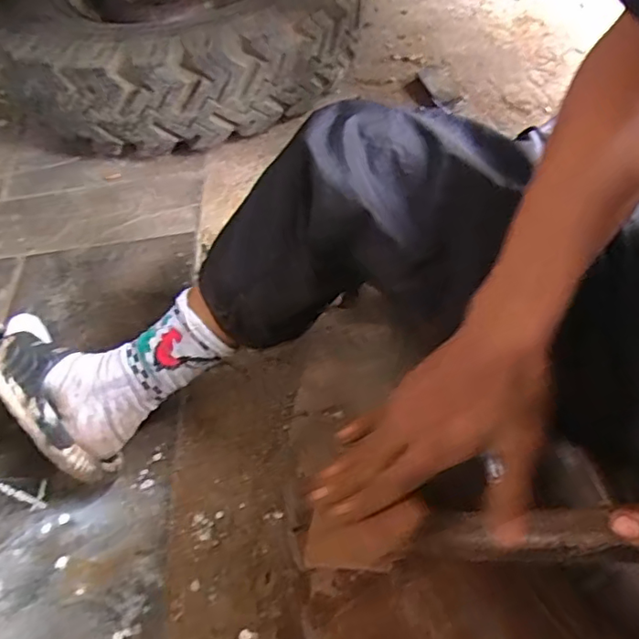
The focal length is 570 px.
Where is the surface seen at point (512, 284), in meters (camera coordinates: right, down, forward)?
(0.127, -0.023, 0.372)

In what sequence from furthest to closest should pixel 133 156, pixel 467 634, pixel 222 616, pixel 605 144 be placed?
pixel 133 156 → pixel 222 616 → pixel 467 634 → pixel 605 144

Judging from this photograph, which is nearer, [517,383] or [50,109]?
[517,383]

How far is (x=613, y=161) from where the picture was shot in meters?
0.354

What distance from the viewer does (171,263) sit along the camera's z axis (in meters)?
0.879

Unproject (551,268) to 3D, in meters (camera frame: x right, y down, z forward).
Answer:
(0.149, -0.033, 0.363)

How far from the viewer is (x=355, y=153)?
0.518m

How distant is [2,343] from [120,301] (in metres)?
0.193

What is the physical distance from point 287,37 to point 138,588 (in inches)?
32.20

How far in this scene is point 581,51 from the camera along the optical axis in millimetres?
1084

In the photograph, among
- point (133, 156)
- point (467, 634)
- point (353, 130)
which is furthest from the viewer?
point (133, 156)

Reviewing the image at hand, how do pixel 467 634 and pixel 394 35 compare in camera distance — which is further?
pixel 394 35

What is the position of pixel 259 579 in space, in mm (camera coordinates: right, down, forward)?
(-64, 274, 623)

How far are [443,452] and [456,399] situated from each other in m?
0.035

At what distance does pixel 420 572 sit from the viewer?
16.76 inches

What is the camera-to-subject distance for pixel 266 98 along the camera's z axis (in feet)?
3.176

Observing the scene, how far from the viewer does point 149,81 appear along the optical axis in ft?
2.926

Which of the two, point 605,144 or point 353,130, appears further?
point 353,130

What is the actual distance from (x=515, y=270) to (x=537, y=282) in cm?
1.7

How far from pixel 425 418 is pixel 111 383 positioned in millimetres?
411

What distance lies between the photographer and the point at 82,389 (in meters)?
0.667

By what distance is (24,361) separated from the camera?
0.679 metres

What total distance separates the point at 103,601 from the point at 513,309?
0.523m
